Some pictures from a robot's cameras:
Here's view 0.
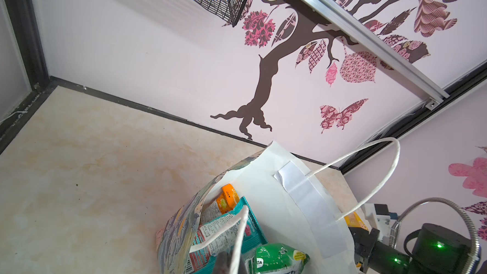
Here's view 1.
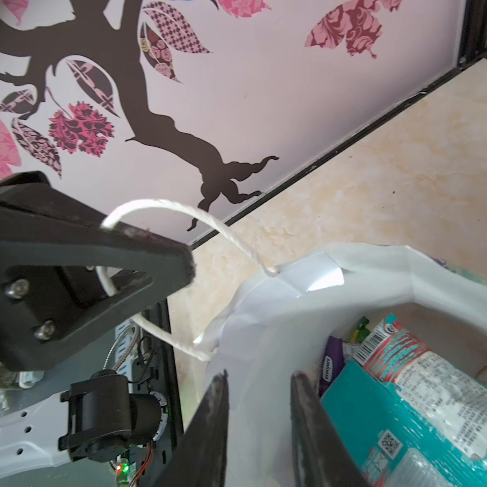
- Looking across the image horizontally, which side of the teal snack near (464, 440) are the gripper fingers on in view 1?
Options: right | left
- left
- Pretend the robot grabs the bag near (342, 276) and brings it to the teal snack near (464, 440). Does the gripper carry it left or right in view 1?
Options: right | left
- right
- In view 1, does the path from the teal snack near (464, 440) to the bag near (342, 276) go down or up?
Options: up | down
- up
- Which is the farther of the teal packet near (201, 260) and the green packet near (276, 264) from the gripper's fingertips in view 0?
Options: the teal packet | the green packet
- the teal packet
